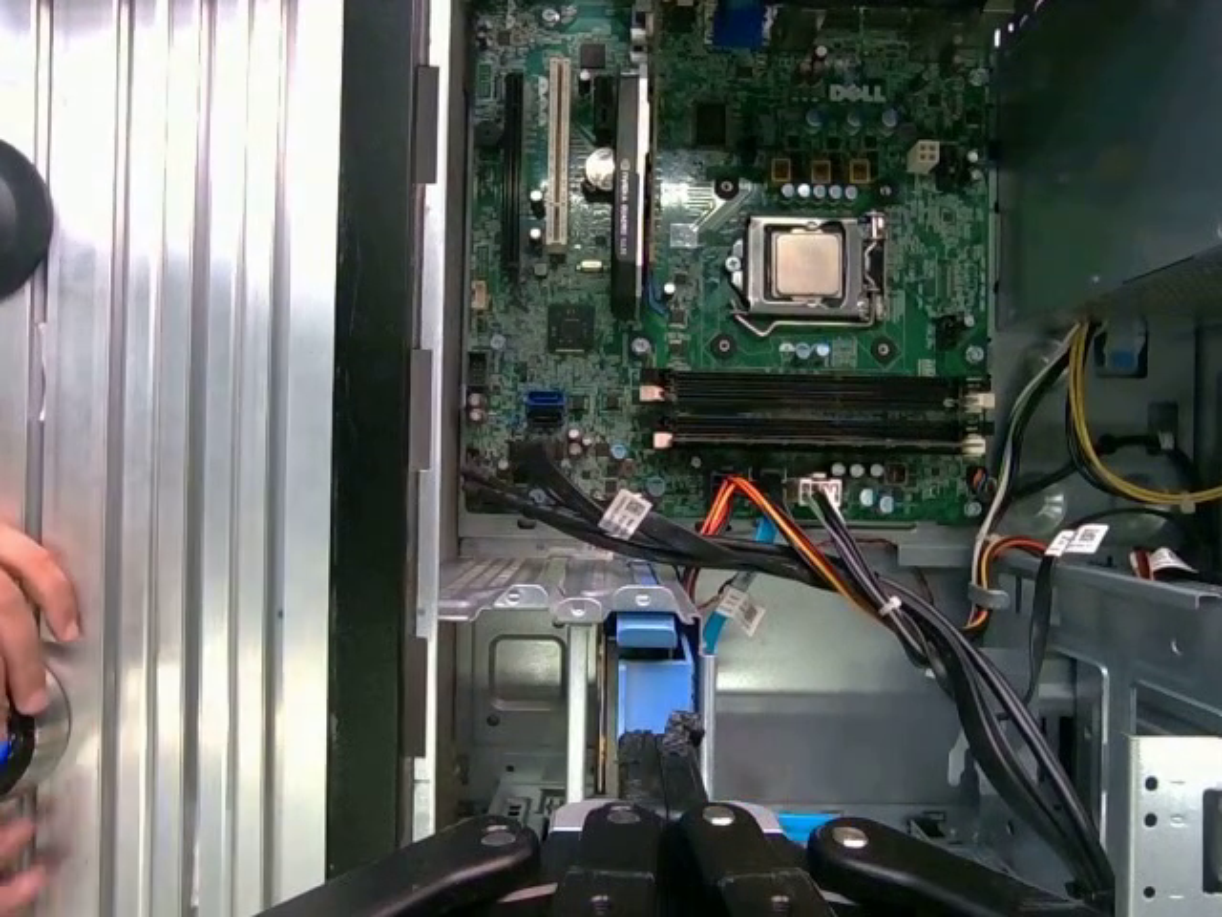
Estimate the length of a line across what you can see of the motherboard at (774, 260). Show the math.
Physical size ≈ 24.5 cm
Endpoints: (469, 253), (990, 266)
Apparent size = √((990 − 469)² + (266 − 253)²) = 521 px
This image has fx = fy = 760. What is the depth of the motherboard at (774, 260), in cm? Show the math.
Depth = focal length × physical size ÷ apparent size = 760 × 24.5 ÷ 521 = 35.7 cm
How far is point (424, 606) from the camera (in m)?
0.20
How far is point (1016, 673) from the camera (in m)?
0.30
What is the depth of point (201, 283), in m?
0.37
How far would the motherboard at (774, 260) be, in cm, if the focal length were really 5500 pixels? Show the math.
Depth = focal length × physical size ÷ apparent size = 5500 × 24.5 ÷ 521 = 258.6 cm
